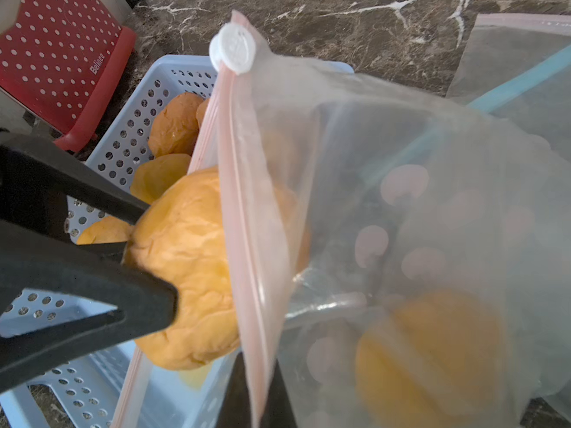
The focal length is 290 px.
Question: What gripper opening do I need for the white slider at [233, 49]? I need it in centimetres.
Answer: 1.5 centimetres

Question: What depth would a depth sensor at the camera report for the white slider at [233, 49]? I need it in centimetres.
Answer: 9.6 centimetres

